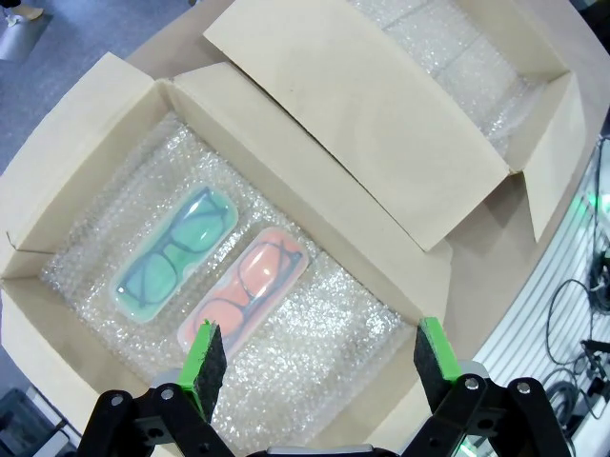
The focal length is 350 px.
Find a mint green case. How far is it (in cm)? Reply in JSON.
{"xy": [176, 251], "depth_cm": 32.6}
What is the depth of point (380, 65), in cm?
30.7
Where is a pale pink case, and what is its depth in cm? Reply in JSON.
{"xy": [246, 290], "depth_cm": 35.7}
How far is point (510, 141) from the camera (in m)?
0.412
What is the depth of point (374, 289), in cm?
36.7
